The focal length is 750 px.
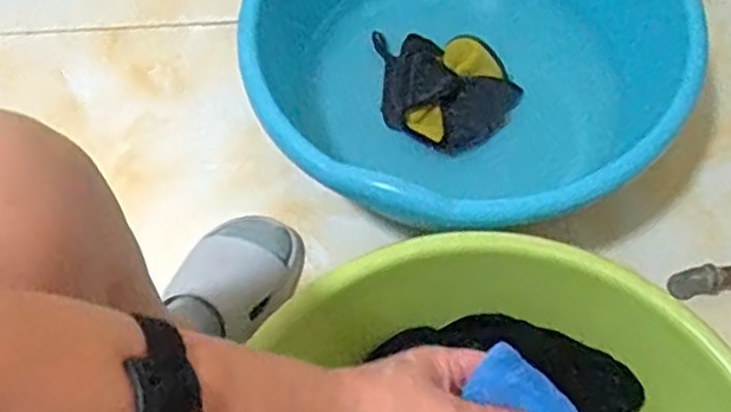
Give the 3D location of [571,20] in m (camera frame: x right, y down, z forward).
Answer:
(0.234, -0.209, 0.849)

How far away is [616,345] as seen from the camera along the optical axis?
2.128 ft

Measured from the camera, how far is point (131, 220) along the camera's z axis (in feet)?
2.884

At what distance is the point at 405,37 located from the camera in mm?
915

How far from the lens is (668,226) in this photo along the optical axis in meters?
0.819

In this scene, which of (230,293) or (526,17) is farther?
(526,17)

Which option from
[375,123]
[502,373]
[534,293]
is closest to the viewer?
[502,373]

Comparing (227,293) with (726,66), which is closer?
(227,293)

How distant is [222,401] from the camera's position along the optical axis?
34.0 centimetres

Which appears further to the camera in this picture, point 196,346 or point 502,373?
point 502,373

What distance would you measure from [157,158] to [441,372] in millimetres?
573

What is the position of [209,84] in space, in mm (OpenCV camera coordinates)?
(-192, -150, 928)

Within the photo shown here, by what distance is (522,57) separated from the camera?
34.94 inches

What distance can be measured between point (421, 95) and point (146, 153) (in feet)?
1.110

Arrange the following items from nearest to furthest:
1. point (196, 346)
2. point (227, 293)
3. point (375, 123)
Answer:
point (196, 346) → point (227, 293) → point (375, 123)

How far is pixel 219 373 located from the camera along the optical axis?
342mm

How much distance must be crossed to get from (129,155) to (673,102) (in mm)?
609

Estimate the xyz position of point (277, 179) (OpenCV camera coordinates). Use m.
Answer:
(-0.101, -0.031, 0.864)

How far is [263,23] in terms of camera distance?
2.613 feet

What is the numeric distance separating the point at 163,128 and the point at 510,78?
0.423 meters

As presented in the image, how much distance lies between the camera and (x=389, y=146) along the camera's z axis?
83.8 cm

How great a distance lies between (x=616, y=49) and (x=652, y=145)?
0.156 meters

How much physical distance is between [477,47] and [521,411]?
1.874 feet
